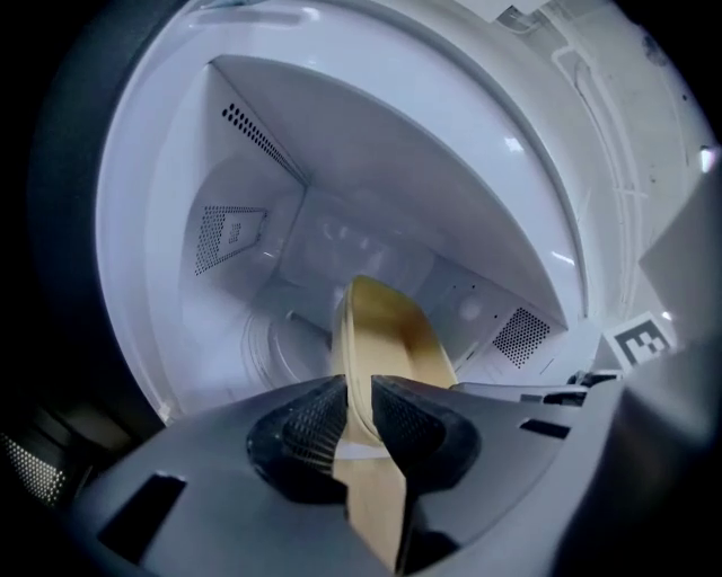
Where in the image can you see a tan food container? <388, 333>
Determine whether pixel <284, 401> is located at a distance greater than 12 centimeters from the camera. no
